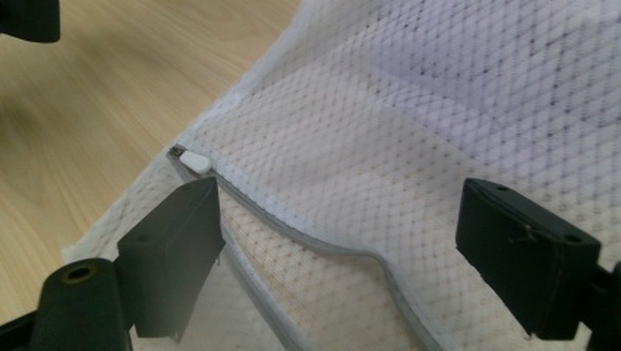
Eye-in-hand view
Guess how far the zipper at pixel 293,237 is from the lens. About 0.16 m from the camera.
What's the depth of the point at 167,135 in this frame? Depth: 0.21 m.
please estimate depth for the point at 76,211 0.19 m or so.
